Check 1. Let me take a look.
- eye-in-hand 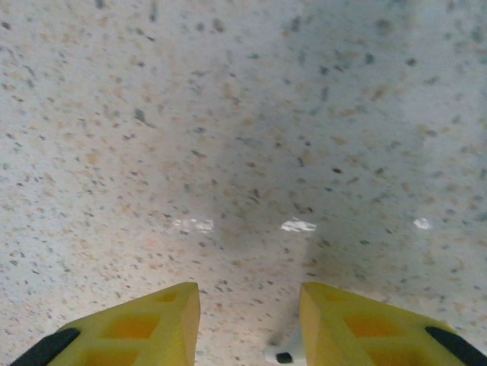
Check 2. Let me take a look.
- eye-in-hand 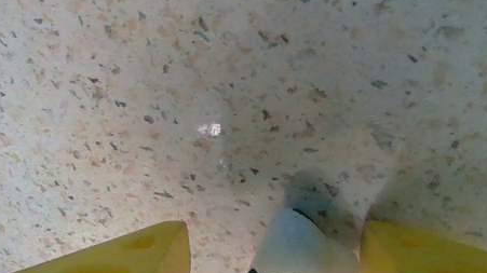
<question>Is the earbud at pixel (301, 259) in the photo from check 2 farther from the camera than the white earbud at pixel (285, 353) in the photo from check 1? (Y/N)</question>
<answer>N.</answer>
